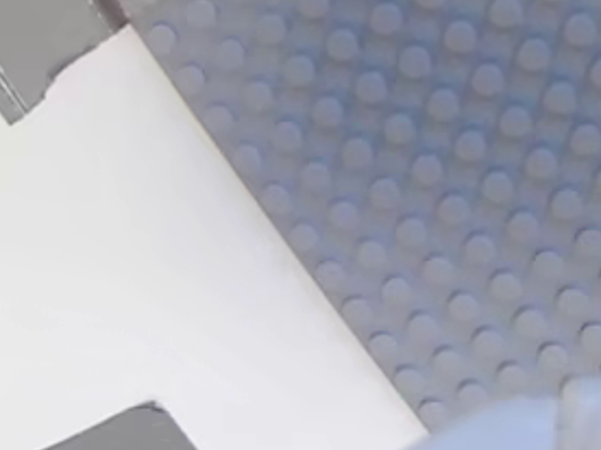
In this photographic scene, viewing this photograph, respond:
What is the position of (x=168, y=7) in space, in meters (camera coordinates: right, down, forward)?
(-0.021, -0.034, 0.186)

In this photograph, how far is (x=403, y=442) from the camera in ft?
0.717

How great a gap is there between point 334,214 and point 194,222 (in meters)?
0.025

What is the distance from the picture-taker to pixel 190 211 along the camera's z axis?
204 mm

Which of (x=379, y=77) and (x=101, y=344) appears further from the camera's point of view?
(x=101, y=344)

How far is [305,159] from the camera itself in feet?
0.636

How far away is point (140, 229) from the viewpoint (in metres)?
0.207

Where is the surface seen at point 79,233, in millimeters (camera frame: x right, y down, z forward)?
(-40, 2, 210)

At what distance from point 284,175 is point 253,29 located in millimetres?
25

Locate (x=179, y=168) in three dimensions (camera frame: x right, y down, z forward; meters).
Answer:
(-0.021, -0.009, 0.201)

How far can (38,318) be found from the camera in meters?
0.220

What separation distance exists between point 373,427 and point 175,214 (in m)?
0.054

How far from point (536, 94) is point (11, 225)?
9.7 centimetres

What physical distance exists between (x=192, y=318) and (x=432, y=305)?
4.3 cm

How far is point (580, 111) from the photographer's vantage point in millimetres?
181

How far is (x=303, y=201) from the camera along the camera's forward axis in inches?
7.76

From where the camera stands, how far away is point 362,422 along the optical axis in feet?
0.714

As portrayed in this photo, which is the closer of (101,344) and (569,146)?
(569,146)

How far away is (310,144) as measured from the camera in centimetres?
19.3
